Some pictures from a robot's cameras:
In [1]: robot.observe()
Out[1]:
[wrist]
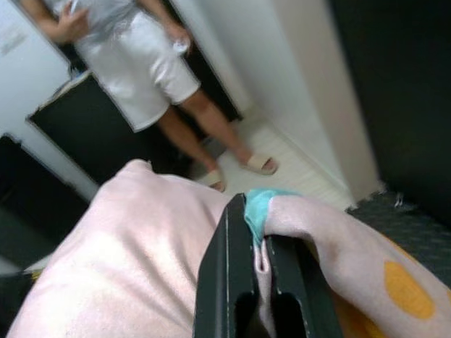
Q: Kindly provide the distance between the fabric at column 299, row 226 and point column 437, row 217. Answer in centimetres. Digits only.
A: 97.1
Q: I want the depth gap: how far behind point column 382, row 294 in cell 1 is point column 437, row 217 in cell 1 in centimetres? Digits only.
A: 76.3
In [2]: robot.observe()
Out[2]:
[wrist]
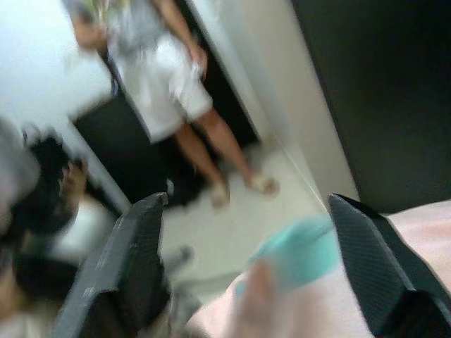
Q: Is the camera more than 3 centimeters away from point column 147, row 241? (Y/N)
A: Y
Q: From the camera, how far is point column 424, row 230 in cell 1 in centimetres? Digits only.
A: 86.5
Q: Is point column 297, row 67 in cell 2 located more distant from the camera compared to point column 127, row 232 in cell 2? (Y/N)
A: Y
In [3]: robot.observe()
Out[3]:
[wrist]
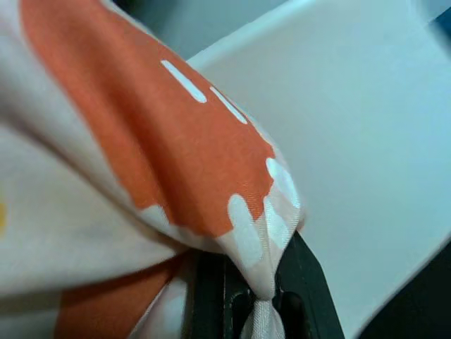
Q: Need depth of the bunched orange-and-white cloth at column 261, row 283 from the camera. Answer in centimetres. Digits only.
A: 6.7
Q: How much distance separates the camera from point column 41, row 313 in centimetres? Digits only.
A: 7.4
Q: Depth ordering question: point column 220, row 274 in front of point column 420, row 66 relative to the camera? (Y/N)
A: Y
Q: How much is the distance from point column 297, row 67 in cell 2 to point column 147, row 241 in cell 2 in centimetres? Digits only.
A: 93.5
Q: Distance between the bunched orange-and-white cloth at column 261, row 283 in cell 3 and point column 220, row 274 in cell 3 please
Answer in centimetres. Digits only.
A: 1.0
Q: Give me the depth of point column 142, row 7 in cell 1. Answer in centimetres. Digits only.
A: 116.5
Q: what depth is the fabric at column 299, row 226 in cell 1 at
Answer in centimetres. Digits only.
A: 7.3
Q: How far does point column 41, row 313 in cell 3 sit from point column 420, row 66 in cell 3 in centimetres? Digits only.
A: 41.0
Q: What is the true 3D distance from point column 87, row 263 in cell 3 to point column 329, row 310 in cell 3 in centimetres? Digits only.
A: 5.6
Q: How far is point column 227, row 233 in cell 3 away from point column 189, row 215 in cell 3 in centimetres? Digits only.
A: 0.9
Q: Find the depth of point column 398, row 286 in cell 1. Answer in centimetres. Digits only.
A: 7.2
